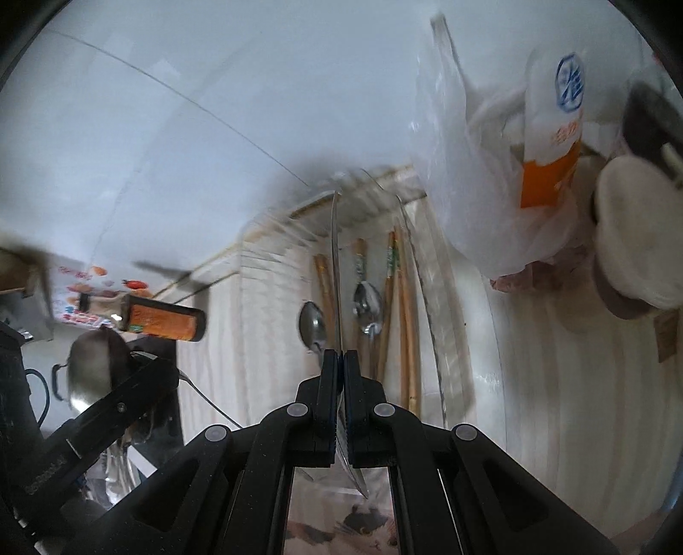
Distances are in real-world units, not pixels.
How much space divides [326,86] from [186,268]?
0.328 metres

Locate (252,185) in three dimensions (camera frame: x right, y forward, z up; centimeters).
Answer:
(-7.6, 20.9, 9.2)

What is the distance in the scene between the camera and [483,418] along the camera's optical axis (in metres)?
0.189

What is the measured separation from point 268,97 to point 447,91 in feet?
0.357

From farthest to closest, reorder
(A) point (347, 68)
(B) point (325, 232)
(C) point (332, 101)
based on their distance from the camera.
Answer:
(B) point (325, 232)
(C) point (332, 101)
(A) point (347, 68)

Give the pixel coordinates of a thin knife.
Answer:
(335, 256)

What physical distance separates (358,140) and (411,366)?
20.0cm

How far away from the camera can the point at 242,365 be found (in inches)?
13.72

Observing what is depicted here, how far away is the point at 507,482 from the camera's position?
45mm

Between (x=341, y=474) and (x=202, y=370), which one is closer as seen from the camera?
(x=341, y=474)

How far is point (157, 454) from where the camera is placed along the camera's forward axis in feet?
1.428

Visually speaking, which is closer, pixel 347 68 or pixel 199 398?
pixel 347 68

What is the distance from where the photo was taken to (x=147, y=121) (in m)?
0.113

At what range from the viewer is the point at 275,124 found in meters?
0.150

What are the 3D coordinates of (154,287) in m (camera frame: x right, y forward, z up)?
(-0.345, 0.402, 0.005)

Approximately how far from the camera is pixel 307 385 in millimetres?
96

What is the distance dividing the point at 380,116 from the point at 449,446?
188mm

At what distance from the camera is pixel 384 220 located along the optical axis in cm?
27.4

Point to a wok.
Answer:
[92, 363]
